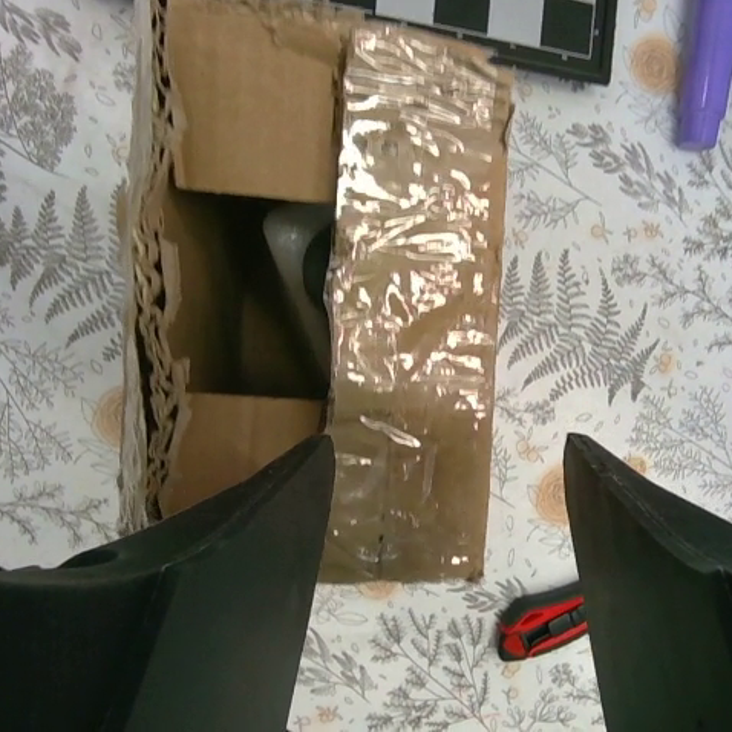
| the red-and-black cutter at (x=539, y=624) L/R of the fingertips | right |
| the box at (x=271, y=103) L/R of the fingertips | left |
| the box approach depth from the fingertips | 8.7 cm |
| fingers to the red-and-black cutter at (x=539, y=624) forward along the gripper's axis | 5.1 cm |
